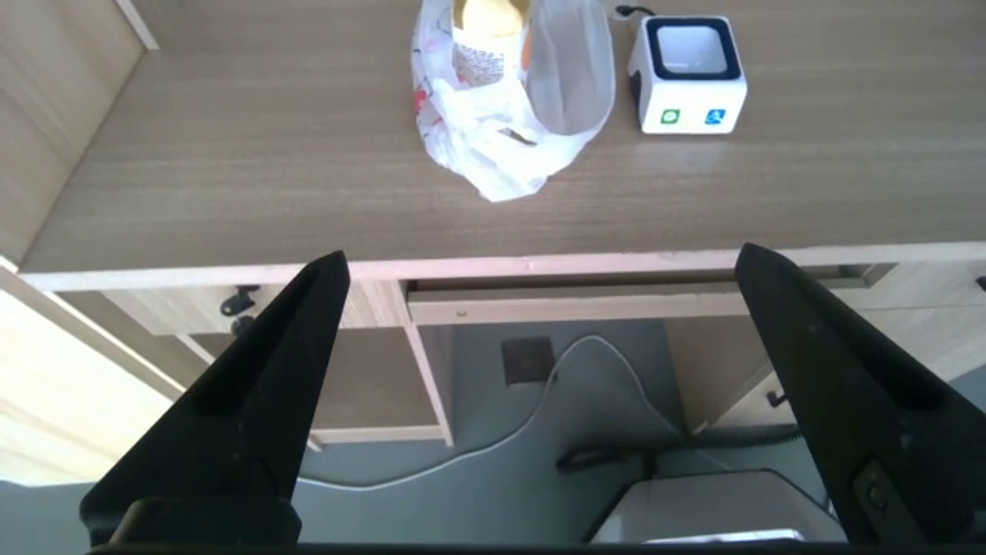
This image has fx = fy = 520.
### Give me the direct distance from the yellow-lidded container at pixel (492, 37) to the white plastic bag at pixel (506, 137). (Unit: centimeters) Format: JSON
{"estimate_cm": 8.6}

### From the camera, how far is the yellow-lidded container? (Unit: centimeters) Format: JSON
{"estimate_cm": 40.6}

